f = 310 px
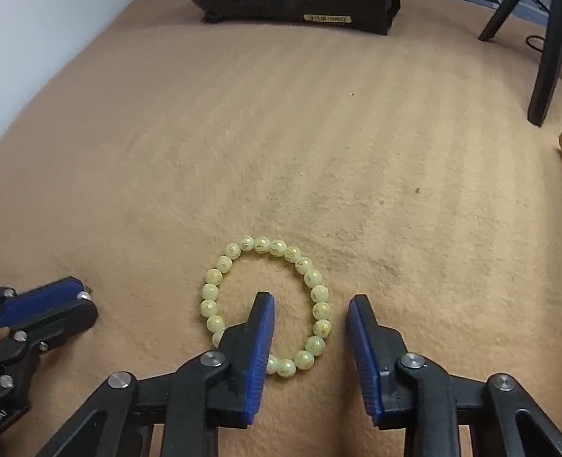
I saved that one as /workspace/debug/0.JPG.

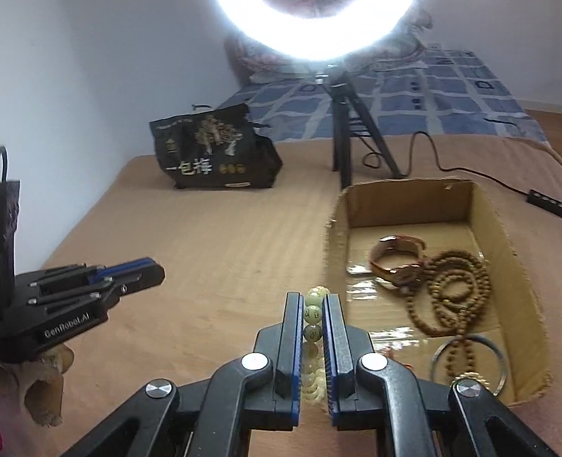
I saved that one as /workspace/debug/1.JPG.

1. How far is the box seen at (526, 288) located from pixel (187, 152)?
roughly 21.4 in
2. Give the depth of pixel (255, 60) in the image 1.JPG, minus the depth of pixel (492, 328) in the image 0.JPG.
38.5 in
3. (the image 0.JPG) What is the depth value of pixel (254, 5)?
roughly 10.3 in
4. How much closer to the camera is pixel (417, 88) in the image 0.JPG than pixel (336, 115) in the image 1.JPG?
7.5 in
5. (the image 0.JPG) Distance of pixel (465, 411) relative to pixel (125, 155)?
roughly 9.3 in
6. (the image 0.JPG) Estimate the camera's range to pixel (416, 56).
roughly 8.2 in
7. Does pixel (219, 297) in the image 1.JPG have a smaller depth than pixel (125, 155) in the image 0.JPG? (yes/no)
no
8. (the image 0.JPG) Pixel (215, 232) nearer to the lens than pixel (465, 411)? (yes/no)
no
